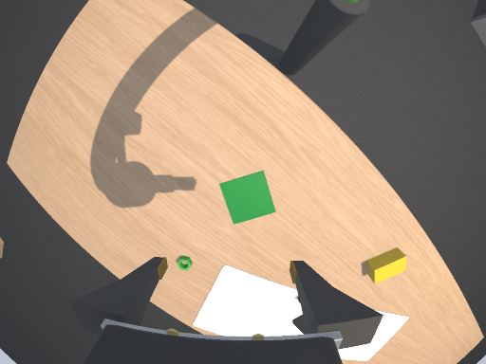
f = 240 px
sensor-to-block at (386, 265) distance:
41.8 cm
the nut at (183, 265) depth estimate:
45.8 cm
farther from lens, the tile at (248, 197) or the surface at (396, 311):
the surface at (396, 311)
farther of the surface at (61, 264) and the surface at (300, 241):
the surface at (61, 264)
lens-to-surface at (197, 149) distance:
40.8 cm
